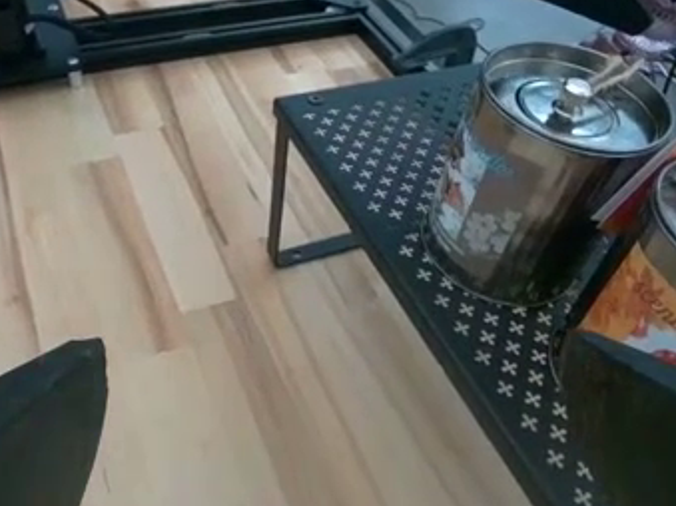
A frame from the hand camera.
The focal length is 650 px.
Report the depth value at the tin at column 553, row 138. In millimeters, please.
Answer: 232
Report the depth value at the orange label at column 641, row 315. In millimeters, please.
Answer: 218
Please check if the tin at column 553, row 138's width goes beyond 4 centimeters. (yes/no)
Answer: Yes.
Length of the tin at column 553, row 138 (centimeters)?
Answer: 11.2
